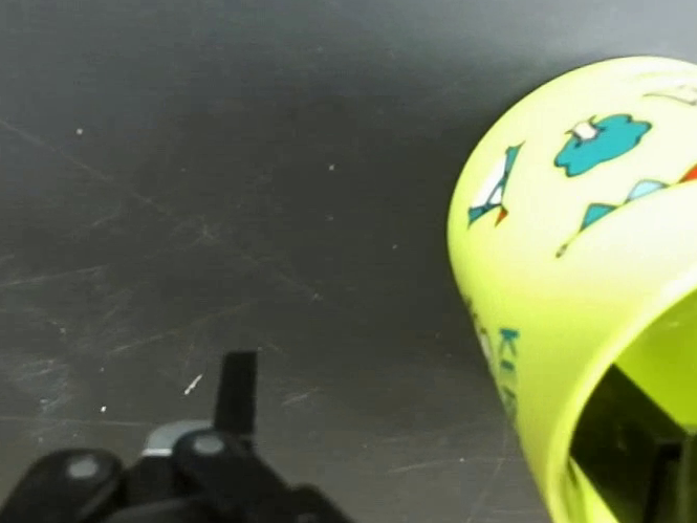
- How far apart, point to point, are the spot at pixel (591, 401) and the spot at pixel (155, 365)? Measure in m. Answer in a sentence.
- Measured in 3D, the distance from the spot at pixel (591, 401) to the spot at pixel (155, 365) is 0.136 m.
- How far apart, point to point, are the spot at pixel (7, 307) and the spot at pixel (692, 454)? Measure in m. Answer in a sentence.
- Measured in 3D, the distance from the spot at pixel (7, 307) to the spot at pixel (692, 454) is 0.186 m.
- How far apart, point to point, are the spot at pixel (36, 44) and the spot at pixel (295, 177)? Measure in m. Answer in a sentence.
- Measured in 3D, the distance from the spot at pixel (36, 44) to the spot at pixel (295, 177) is 0.074 m.
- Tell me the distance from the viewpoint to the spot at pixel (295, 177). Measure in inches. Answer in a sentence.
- From the viewpoint of this photo, the spot at pixel (295, 177) is 8.4 in away.
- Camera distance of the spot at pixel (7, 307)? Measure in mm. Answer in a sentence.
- The spot at pixel (7, 307) lies at roughly 223 mm from the camera.
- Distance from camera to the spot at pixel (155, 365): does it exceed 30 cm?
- no
